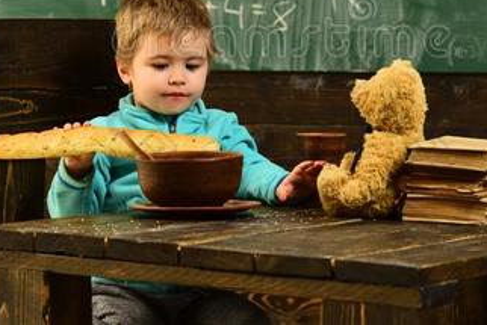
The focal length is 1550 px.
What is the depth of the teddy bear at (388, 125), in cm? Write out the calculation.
Edges: (406, 59), (349, 216)
Physical size ≈ 27.9 cm
Size in pixels = √((406 - 349)² + (216 - 59)²) = 167 px
Depth = focal length × physical size / size in pixels = 1550 × 27.9 / 167 = 259.0 cm
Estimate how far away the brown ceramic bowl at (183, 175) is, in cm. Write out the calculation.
Edges: (138, 179), (241, 179)
Physical size ≈ 16.9 cm
Size in pixels = 241 - 138 = 103 px
Depth = focal length × physical size / size in pixels = 1550 × 16.9 / 103 = 254.3 cm
